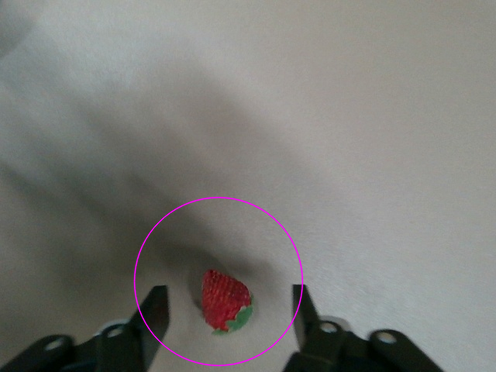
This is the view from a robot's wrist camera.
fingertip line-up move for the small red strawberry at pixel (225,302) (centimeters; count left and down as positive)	[+0, +1]
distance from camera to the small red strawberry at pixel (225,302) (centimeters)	18
